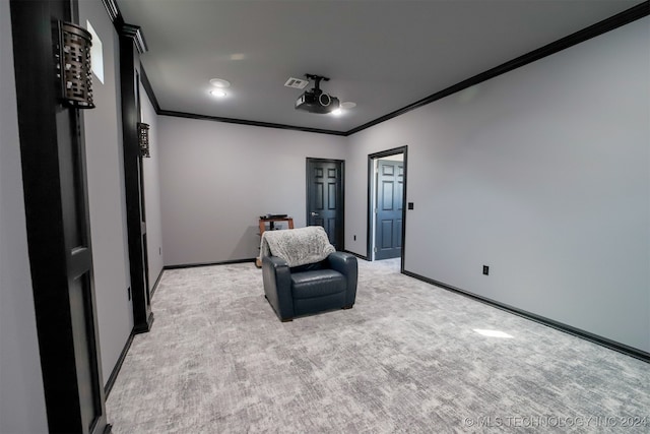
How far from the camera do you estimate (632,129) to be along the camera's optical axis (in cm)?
207

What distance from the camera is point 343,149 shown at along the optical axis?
575cm

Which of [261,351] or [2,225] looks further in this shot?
[261,351]

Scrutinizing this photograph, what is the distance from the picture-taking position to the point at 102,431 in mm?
1269

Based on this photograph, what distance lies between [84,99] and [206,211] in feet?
12.8

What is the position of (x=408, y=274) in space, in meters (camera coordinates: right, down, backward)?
(1.32, 0.91, -4.21)

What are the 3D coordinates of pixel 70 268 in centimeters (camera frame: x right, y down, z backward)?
(-94, 19, -98)

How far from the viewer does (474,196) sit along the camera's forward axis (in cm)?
322

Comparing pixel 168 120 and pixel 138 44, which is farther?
pixel 168 120

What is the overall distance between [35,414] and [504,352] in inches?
109

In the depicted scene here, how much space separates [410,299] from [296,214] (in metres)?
2.85

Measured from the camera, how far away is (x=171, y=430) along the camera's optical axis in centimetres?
141

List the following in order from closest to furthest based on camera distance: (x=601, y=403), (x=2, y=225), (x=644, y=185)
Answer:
(x=2, y=225), (x=601, y=403), (x=644, y=185)

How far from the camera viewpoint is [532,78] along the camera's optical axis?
2635 mm

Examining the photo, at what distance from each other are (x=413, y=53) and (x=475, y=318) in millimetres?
2743

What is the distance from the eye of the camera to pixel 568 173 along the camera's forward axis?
7.93 ft

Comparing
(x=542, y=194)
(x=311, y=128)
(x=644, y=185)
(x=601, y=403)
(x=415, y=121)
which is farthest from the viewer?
(x=311, y=128)

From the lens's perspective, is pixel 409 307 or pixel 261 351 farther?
pixel 409 307

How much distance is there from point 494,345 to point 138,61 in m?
4.10

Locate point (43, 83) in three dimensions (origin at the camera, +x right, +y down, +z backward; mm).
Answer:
(-946, -447, -895)

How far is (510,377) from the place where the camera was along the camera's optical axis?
184 cm

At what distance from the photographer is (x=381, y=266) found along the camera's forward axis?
482cm

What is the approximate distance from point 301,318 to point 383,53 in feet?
9.17
